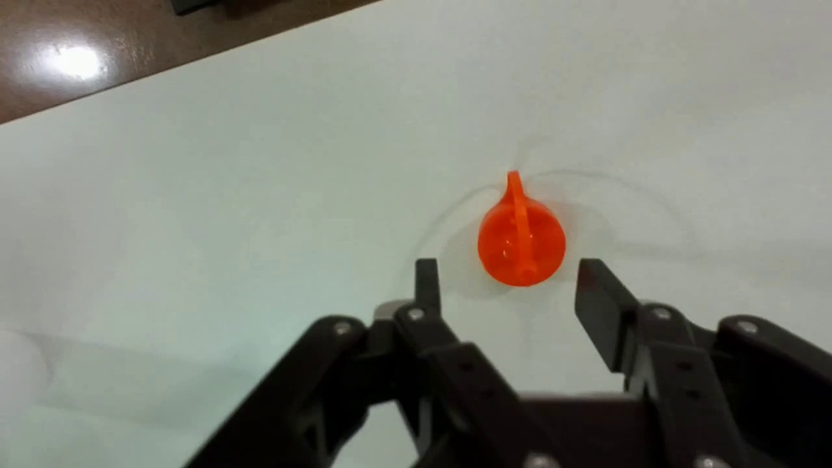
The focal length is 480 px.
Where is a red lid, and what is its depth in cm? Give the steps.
Position in the image: (521, 238)
Edges: (491, 208), (548, 277)
Span in the image = sqrt((548 - 491)**2 + (277 - 208)**2) = 89 px
Actual span ~ 4.2 cm
Depth = focal length * actual span / span in the image = 480 * 4.2 / 89 = 22.7 cm
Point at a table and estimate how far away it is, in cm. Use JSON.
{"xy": [259, 168], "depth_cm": 24.4}
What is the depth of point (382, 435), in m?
0.284
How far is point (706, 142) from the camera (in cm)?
21.6
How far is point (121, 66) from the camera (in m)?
1.000
